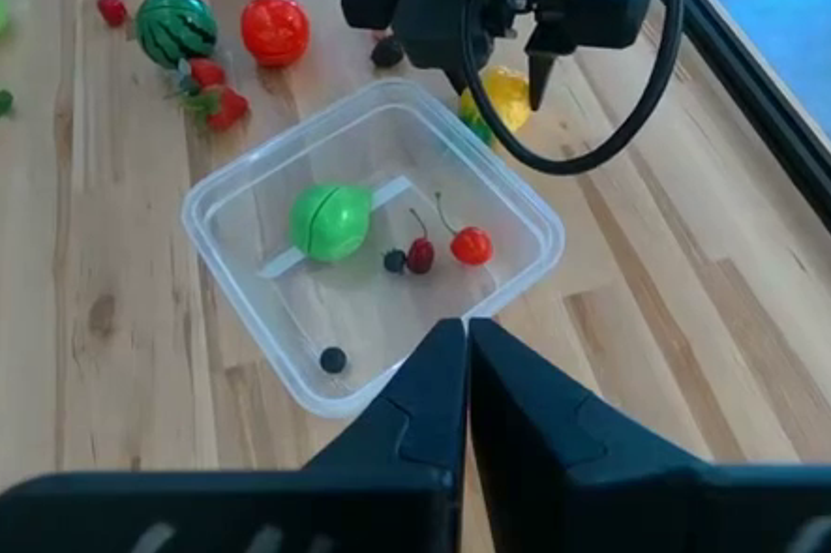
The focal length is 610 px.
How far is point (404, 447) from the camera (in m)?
0.062
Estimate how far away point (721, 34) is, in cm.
47.7
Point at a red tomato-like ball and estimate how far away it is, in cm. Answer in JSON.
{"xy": [274, 21], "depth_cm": 47.2}
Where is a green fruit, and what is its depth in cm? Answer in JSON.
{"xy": [332, 207], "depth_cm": 37.5}
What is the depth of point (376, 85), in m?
0.400
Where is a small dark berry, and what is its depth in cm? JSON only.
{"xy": [332, 360], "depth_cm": 36.5}
